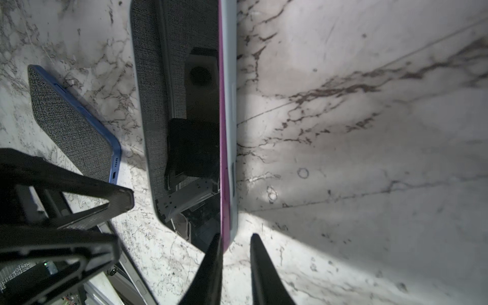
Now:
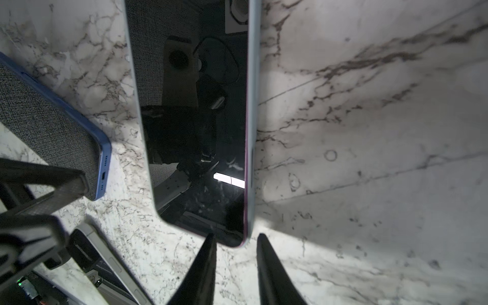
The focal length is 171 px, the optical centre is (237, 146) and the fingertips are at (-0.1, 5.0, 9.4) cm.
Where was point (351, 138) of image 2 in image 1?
[320, 159]
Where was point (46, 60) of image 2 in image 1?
[74, 74]
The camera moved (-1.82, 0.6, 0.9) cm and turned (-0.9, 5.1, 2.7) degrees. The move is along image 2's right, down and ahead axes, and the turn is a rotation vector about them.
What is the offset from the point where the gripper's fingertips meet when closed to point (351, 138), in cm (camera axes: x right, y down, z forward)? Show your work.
Same point in image 1: (320, 159)
Lens distortion: small
Without the rotation = (320, 159) rotated by (0.9, -5.1, -2.7) degrees = (302, 152)
Disparity in x = 302 - 351 = -49 px
Pixels from centre = 302 - 237 = 65 px
Depth = (focal length · move right - pixels from centre · move ahead) / disparity = (171 · (-1.82) - 65 · 0.9) / (-49) = (-311.22 - 58.5) / (-49) = -369.72 / (-49) = 7.5 cm
Right of the camera = (x - centre x) · depth / focal length = (351 - 237) · 7.5 / 171 = 5.0 cm
Down from the camera = (y - centre y) · depth / focal length = (138 - 146) · 7.5 / 171 = -0.4 cm
From the fingertips = (right, down, depth) - fingertips = (5.0, -0.4, 7.5) - (-0.1, 5.0, 9.4) = (5.1, -5.4, -1.9) cm
Between the fingers? no
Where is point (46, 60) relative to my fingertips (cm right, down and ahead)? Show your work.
Same point in image 1: (74, 74)
Lens distortion: small, but non-square pixels can throw off triangulation
Depth ≈ 14.0 cm
Right of the camera ≈ -15.7 cm
Down from the camera ≈ -6.7 cm
From the fingertips = (right, down, depth) - fingertips = (-15.7, -6.7, 14.0) - (-0.1, 5.0, 9.4) = (-15.6, -11.7, 4.6) cm
Between the fingers? no
